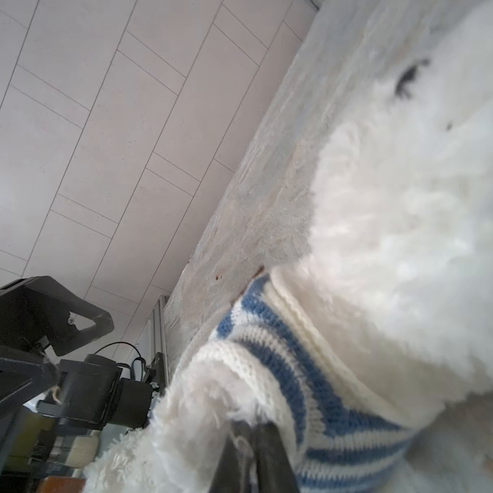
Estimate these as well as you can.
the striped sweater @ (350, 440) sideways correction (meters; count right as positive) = 0.04
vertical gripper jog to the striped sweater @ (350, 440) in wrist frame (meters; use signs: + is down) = 0.01
